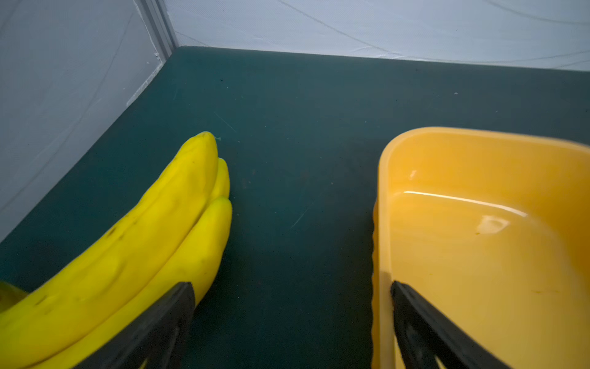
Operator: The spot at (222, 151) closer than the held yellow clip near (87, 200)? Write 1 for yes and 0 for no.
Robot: I can't answer that: there isn't a held yellow clip in the photo.
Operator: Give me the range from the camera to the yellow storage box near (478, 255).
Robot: Close to 16.1 cm.
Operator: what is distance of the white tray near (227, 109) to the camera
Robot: No white tray in view, so I can't say.
